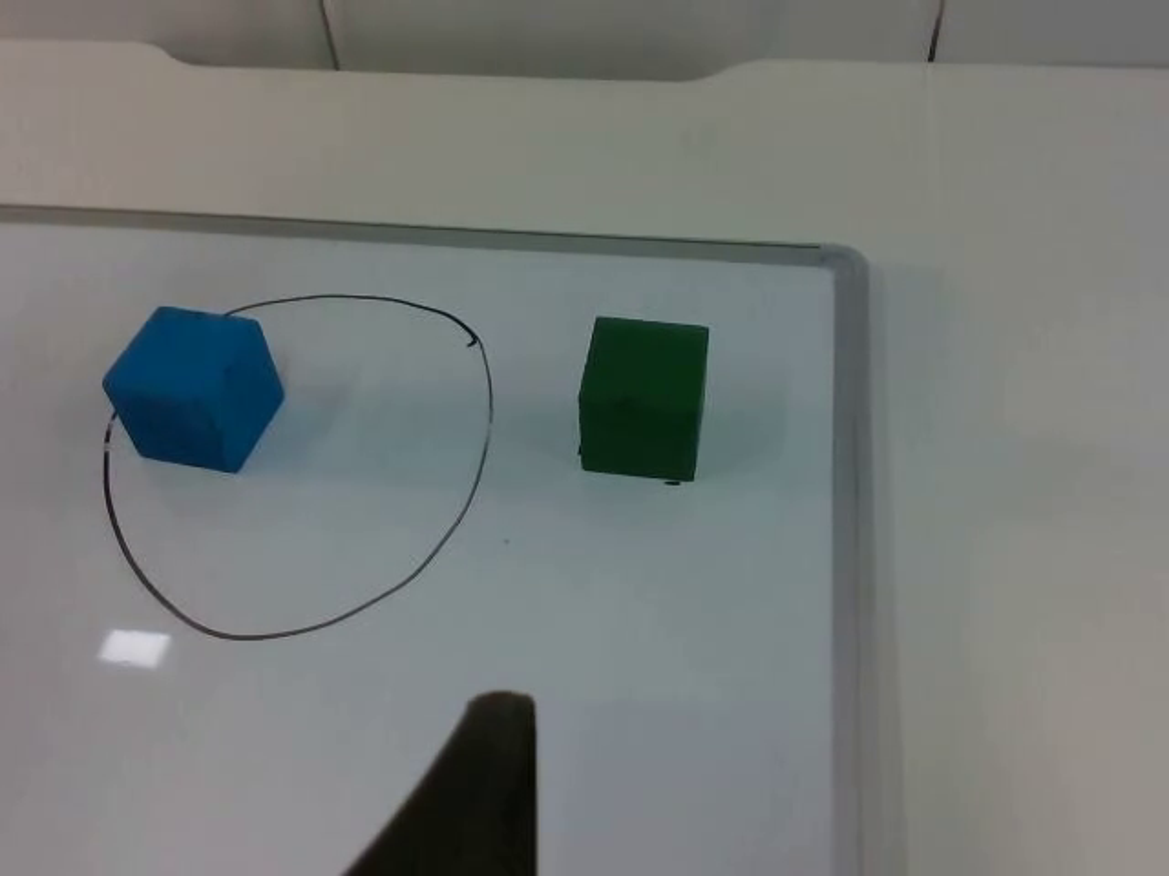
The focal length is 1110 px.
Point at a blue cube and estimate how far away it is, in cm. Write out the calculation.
Position in the image: (192, 387)
Edge pixels: (108, 372), (279, 402)
Apparent size = √((279 − 108)² + (402 − 372)²) = 174 px
True size ≈ 7.4 cm
Distance from the camera = focal length × true size / apparent size = 1110 × 7.4 / 174 = 47.2 cm
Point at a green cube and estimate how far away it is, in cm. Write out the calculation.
Position in the image: (643, 387)
Edge pixels: (633, 475), (650, 321)
Apparent size = √((650 − 633)² + (475 − 321)²) = 155 px
True size ≈ 6.6 cm
Distance from the camera = focal length × true size / apparent size = 1110 × 6.6 / 155 = 47.3 cm
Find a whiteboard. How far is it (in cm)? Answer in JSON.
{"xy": [663, 615], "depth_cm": 43.6}
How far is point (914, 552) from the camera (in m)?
0.453
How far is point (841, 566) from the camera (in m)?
0.447
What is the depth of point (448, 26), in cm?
73.9
